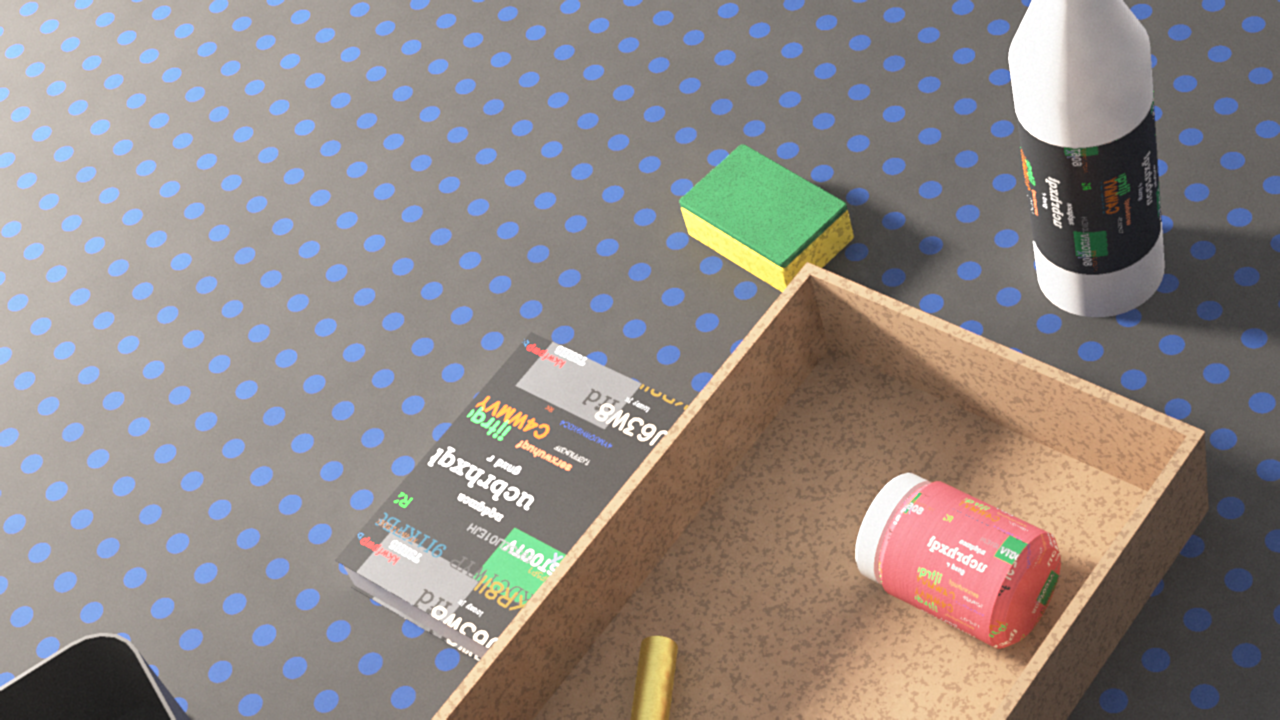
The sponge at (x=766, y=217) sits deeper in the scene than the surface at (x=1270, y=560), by 0.19 m.
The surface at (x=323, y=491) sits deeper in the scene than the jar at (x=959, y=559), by 0.21 m.
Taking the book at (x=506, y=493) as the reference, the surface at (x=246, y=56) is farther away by 0.34 m.
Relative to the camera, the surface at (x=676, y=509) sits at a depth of 1.30 m.
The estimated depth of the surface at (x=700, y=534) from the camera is 1.31 m.
